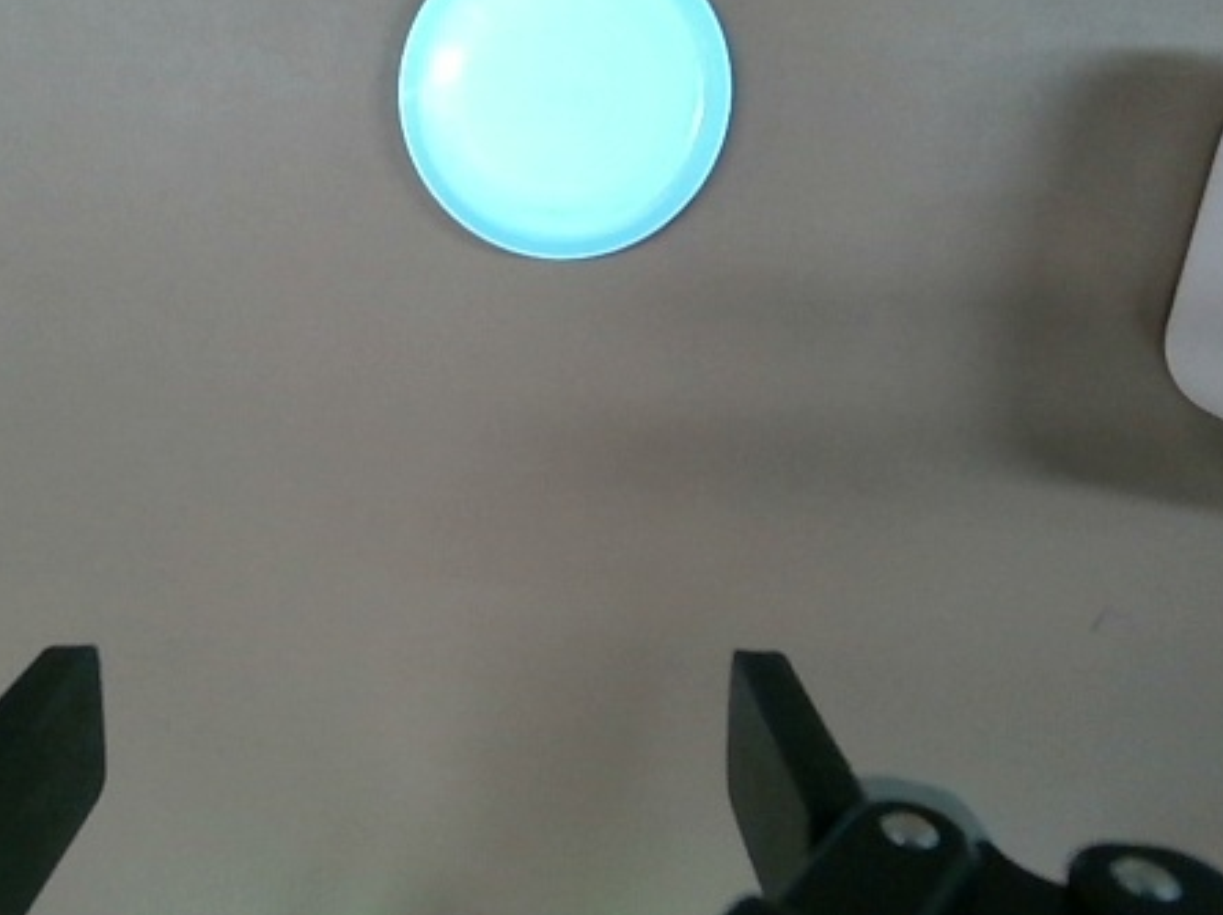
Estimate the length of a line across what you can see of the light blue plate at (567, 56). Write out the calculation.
Real span ~ 18.5 cm
Edges: (399, 90), (729, 90)
Span in the image = 729 - 399 = 330 px
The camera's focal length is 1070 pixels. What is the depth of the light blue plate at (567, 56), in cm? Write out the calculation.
Distance = focal length * real span / span in the image = 1070 * 18.5 / 330 = 60.0 cm
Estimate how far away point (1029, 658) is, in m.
0.656
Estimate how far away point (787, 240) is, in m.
0.622
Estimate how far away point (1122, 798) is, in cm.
66.7
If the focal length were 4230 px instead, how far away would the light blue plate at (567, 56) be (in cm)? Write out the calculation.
Distance = focal length * real span / span in the image = 4230 * 18.5 / 330 = 237.1 cm
